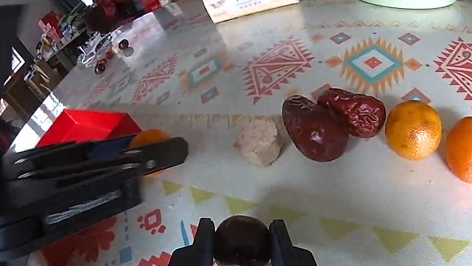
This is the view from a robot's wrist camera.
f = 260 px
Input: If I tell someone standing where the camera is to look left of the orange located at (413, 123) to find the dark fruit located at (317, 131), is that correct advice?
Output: yes
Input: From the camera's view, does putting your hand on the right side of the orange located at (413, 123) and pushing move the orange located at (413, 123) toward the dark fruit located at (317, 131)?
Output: yes
